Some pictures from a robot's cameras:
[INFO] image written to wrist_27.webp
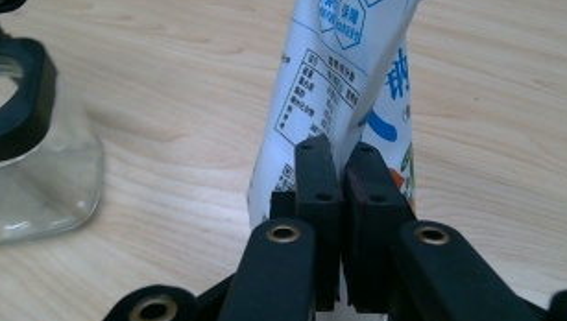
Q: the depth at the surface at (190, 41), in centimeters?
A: 33.8
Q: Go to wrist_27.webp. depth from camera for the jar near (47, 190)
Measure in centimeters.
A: 24.4
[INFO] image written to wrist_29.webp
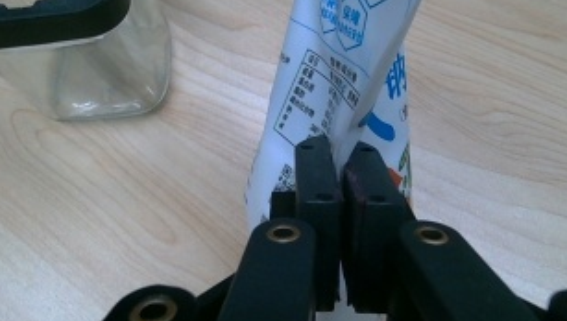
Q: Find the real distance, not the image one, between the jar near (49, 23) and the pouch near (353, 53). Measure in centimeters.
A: 12.3
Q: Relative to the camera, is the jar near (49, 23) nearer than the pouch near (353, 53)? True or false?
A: False.
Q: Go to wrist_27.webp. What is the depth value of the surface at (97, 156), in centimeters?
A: 26.4
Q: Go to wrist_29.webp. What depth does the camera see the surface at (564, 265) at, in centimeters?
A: 18.6
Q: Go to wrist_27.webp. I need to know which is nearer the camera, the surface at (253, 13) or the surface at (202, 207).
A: surface at (202, 207)
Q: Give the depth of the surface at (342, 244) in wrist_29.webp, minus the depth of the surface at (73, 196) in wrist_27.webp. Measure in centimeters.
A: -15.4
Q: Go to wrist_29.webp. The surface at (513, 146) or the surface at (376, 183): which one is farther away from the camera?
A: surface at (513, 146)
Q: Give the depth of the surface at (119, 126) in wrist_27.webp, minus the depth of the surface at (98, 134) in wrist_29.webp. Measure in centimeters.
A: 5.8
